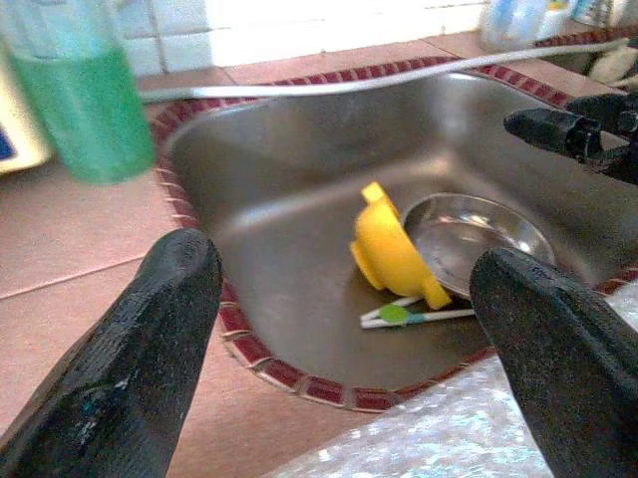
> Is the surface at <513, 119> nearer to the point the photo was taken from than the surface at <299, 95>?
yes
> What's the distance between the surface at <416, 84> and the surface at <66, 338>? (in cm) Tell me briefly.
About 43.6cm apart.
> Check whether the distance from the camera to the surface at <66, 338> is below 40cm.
yes
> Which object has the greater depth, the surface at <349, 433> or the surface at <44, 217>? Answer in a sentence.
That would be the surface at <44, 217>.
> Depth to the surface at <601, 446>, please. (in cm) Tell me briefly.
Roughly 6.2cm.
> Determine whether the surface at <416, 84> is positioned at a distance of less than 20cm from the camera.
no
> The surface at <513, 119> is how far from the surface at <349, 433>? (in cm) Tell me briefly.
Roughly 28.4cm in a straight line.
